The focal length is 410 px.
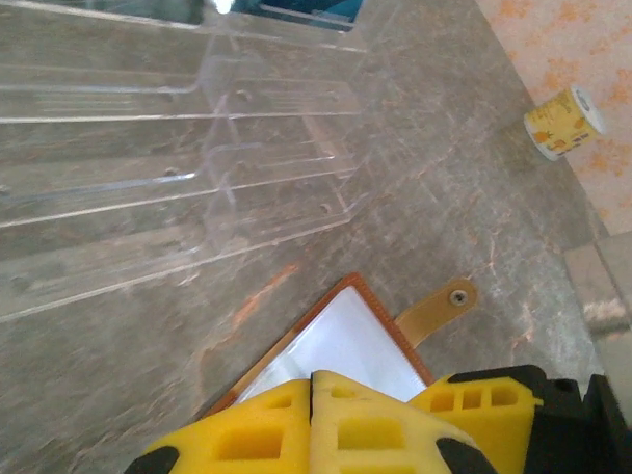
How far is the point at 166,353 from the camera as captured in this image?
0.553ft

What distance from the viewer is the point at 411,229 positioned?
0.987 ft

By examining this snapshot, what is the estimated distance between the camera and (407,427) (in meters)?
0.07

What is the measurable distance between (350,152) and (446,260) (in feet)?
0.36

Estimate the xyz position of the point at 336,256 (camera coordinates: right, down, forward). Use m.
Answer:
(0.012, 0.012, 0.247)

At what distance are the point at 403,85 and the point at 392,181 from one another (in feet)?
0.41

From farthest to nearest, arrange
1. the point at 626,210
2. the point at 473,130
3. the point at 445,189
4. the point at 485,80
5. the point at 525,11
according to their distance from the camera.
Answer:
the point at 525,11 > the point at 626,210 > the point at 485,80 > the point at 473,130 > the point at 445,189

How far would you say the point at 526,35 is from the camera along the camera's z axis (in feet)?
2.09

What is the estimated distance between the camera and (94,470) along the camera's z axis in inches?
5.49

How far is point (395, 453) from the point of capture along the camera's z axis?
5.9 cm

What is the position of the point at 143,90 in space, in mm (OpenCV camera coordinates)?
(-90, -77, 213)

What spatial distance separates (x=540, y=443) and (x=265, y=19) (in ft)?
0.68

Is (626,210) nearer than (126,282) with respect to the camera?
No

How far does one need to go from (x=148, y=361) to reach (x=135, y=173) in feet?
0.28

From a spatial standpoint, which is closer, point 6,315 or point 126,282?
point 6,315

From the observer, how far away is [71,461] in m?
0.14

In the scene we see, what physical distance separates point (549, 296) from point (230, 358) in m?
0.33

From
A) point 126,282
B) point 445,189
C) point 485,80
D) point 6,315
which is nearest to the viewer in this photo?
point 6,315

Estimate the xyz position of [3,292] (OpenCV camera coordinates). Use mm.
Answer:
(-112, 20, 144)

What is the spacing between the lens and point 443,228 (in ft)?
1.07

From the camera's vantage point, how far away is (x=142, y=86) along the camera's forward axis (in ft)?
0.70

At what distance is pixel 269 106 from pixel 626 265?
0.699 feet

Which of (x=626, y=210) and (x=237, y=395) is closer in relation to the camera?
(x=237, y=395)
